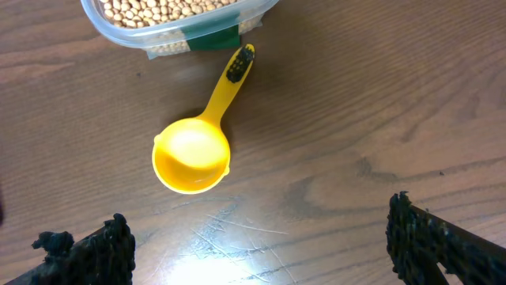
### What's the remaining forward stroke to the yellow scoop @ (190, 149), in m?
0.131 m

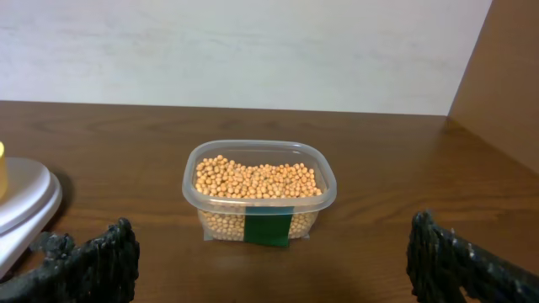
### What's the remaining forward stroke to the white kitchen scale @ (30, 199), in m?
0.159 m

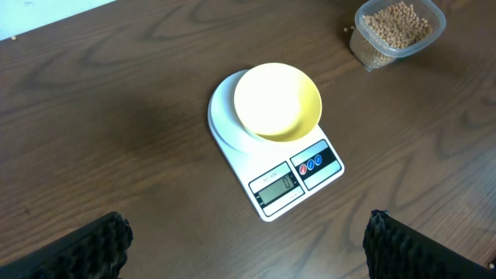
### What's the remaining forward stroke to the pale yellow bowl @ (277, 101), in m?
0.301 m

